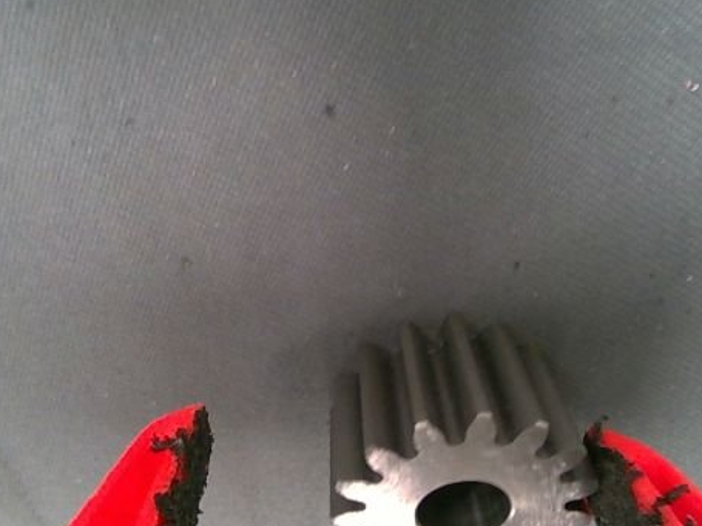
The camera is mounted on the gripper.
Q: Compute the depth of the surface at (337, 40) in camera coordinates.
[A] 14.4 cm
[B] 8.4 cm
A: B
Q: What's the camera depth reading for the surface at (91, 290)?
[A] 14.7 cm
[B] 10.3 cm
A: B
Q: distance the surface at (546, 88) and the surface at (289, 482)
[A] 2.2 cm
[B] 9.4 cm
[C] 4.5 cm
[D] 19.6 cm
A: B
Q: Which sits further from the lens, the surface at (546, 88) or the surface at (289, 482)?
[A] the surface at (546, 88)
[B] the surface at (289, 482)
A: B
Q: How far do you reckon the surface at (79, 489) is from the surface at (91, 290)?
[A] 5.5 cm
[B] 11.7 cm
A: A
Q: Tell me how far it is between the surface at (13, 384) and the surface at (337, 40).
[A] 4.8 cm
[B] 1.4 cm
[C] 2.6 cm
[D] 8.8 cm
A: D
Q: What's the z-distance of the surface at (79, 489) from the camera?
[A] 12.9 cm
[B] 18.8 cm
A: A
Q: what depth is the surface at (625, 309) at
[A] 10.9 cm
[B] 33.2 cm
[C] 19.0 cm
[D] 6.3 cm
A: A
